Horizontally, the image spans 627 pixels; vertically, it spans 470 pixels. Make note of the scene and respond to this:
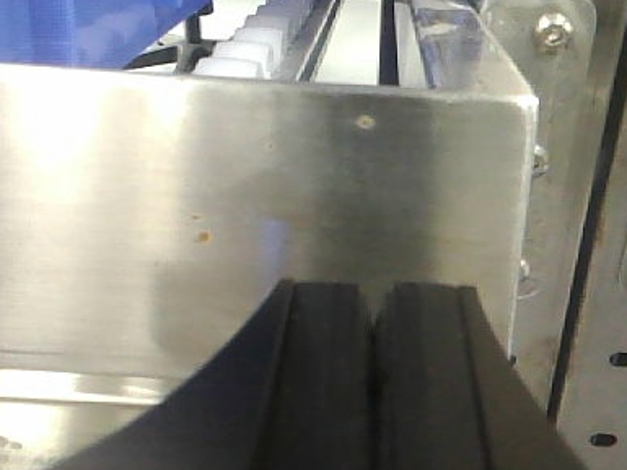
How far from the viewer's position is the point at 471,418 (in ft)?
0.267

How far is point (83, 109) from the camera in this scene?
0.174 metres

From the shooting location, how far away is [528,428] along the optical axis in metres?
0.081

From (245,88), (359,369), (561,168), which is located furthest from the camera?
(561,168)

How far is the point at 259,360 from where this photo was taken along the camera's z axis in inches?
3.54

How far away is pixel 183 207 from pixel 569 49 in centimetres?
16.5

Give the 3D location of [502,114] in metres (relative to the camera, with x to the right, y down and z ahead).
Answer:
(0.041, -0.026, 0.170)

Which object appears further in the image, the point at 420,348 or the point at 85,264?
the point at 85,264

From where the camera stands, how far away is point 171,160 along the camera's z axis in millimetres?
176

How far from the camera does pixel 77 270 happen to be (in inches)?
7.03

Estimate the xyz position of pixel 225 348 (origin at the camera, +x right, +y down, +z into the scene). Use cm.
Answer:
(-1.0, 1.3, 9.5)

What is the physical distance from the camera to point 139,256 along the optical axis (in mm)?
180

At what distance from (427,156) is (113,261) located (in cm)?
7.2

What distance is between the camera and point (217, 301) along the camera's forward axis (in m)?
0.186

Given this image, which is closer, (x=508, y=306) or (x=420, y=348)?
(x=420, y=348)

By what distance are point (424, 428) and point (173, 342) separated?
0.397ft

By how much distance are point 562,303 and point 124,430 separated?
0.294 m

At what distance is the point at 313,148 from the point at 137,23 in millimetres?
149

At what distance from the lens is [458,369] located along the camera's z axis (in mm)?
90

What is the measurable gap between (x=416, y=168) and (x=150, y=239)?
60 mm

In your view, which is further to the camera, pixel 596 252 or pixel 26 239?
pixel 596 252

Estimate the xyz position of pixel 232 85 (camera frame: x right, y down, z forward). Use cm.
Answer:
(-1.7, -3.1, 16.6)

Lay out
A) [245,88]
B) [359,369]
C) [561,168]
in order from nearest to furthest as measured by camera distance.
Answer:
1. [359,369]
2. [245,88]
3. [561,168]
